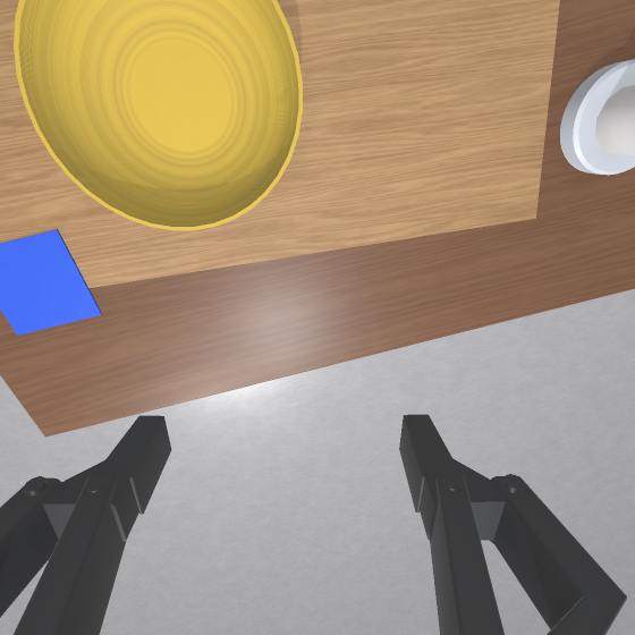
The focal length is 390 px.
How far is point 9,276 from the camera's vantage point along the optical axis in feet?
1.198

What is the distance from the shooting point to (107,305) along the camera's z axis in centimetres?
38.9

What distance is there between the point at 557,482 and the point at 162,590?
6.591 feet

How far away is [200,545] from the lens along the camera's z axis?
1836 mm

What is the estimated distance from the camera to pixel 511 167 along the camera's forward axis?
36.4cm

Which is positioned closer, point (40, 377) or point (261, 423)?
point (40, 377)

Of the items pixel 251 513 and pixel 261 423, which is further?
pixel 251 513

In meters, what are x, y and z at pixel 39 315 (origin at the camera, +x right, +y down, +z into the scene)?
(-0.275, -0.002, 0.384)

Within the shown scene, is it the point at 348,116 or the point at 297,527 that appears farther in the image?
the point at 297,527

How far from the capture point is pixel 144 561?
185.1 centimetres

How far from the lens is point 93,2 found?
0.894 ft

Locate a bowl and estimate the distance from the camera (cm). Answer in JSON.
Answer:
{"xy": [163, 102], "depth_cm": 31.5}

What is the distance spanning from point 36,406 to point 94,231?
8.66 inches

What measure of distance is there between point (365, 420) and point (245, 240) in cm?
134.6

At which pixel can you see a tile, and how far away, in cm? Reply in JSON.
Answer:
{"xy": [42, 284], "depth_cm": 37.1}

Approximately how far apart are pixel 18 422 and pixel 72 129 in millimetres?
1584

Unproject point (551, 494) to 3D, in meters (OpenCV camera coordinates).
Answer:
(1.139, 0.863, 1.893)

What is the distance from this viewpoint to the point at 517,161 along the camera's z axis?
362mm

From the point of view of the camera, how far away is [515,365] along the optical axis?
60.69 inches
